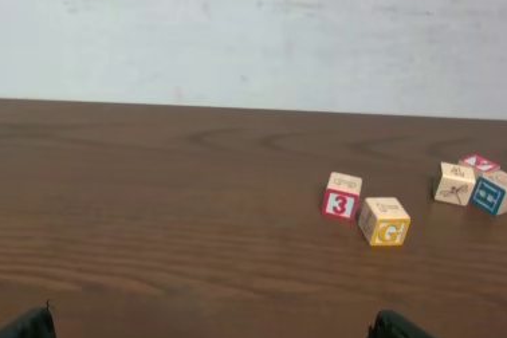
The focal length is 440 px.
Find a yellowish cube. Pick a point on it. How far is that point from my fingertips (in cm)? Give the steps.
Where the fingertips would meet: pixel (209, 332), depth ~ 9.5 cm
Yellowish cube: pixel (385, 219), depth ~ 35.9 cm
Forward = object depth - fingertip depth = 35.9 - 9.5 = 26.4 cm
Right of the fingertips ~ 14.3 cm
Down from the fingertips ~ 0.0 cm
Total distance = sqrt(forward**2 + right**2 + down**2) = sqrt(26.4**2 + 14.3**2 + 0.0**2) = 30.0 cm
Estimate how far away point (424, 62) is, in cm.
57.0
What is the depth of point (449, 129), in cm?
58.1
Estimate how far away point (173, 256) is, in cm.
35.7
